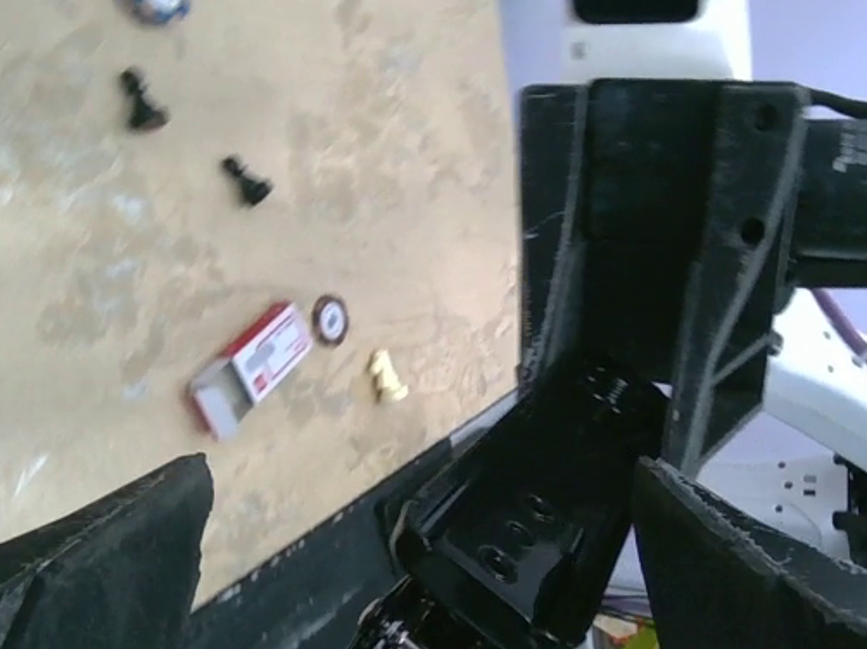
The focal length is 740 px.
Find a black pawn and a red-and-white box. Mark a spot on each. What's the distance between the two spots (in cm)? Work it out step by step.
Black pawn: pixel (253, 187), depth: about 47.8 cm
Red-and-white box: pixel (268, 347), depth: about 48.8 cm
Gap across the image: about 10.4 cm
Depth gap = 48.8 - 47.8 = 1.0 cm
Straight-line distance = sqrt(gap across the image^2 + depth gap^2) = sqrt(10.4^2 + 1.0^2) = 10.4 cm
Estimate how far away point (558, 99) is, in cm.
22.5
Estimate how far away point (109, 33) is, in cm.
40.4
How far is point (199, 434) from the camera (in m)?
0.46
